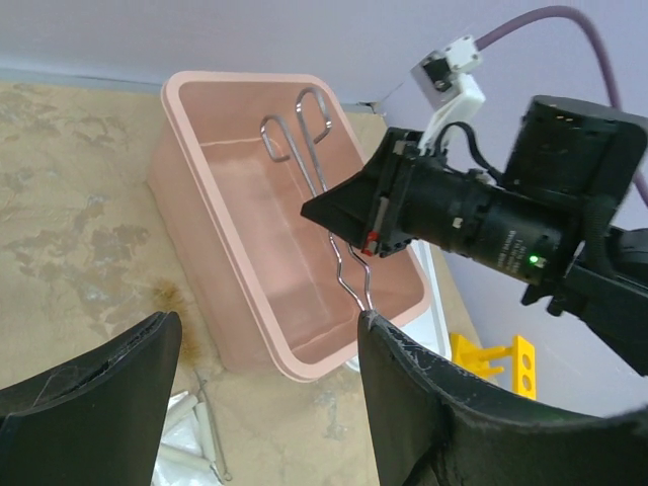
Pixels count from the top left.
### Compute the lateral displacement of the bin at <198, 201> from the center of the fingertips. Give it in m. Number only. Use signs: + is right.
-0.07

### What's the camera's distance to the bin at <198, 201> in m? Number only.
0.38

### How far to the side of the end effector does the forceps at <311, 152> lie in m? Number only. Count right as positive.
0.03

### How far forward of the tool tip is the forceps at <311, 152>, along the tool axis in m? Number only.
0.36

